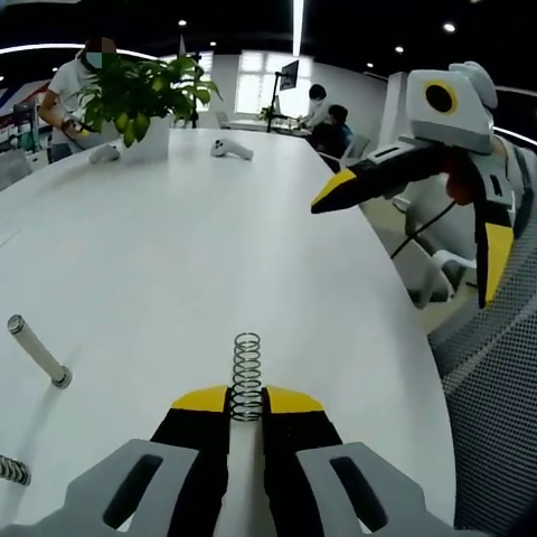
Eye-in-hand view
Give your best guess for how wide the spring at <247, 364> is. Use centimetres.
About 1.8 cm, judging by the image.
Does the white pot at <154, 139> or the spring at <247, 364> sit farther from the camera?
The white pot is further away.
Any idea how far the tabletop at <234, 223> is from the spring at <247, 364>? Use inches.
It comes to 7.5 in.
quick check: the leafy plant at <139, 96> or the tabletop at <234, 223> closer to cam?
The tabletop is closer.
